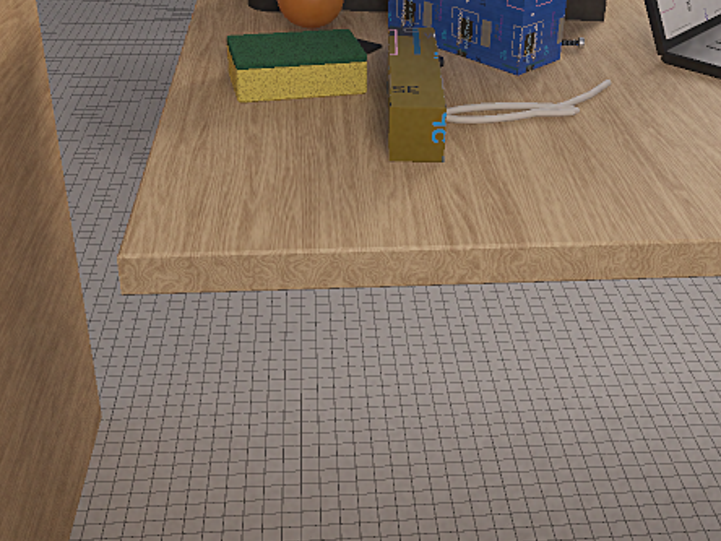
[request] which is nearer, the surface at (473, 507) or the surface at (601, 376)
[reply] The surface at (473, 507)
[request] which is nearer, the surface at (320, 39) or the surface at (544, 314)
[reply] The surface at (320, 39)
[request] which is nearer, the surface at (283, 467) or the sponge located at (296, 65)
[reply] The sponge located at (296, 65)
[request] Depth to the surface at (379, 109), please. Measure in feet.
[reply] About 2.6 feet
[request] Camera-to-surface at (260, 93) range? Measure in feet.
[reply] About 2.6 feet
